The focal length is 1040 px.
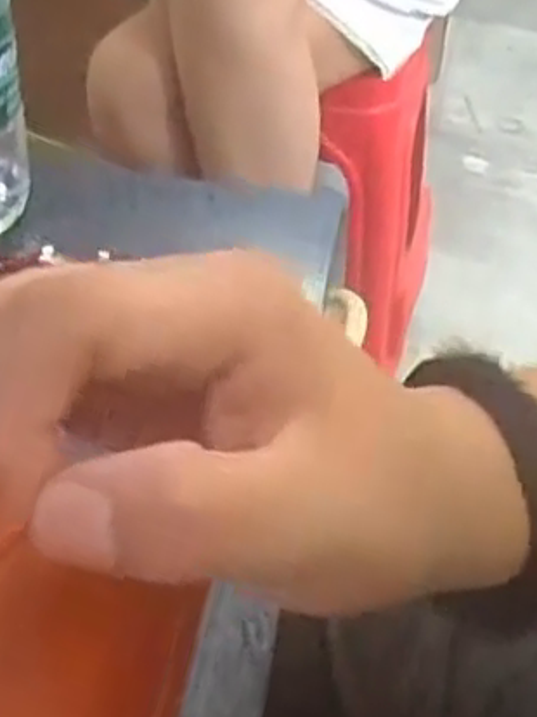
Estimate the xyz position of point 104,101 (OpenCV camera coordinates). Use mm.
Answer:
(-140, -220, 875)

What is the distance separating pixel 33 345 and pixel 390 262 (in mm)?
1107

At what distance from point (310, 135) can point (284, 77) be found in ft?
0.25

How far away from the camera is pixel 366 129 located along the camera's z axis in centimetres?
109.6

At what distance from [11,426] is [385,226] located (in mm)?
1074

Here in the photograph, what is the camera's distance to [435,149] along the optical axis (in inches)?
63.05

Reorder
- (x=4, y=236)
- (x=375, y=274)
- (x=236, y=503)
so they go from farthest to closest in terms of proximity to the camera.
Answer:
(x=375, y=274) → (x=4, y=236) → (x=236, y=503)

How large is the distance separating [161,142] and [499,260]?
74.7cm

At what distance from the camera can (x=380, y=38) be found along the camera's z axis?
101.4 centimetres

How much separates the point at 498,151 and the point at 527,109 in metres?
0.17

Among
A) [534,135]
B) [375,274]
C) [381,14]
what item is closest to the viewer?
[381,14]

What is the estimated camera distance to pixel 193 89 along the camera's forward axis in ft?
2.90

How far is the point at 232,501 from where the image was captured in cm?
17.6

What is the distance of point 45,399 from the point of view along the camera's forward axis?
0.18 m

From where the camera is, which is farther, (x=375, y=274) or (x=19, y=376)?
(x=375, y=274)

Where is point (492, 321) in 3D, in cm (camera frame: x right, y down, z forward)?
(30.9, -5.2, 145.8)

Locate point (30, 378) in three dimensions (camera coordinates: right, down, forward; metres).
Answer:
(-0.042, 0.003, 0.181)

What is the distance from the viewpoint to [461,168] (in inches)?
63.50

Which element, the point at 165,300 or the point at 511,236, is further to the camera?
the point at 511,236

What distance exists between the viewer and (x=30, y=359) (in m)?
0.18

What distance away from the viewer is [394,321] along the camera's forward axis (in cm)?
132.6

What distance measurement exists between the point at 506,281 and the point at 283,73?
26.75 inches
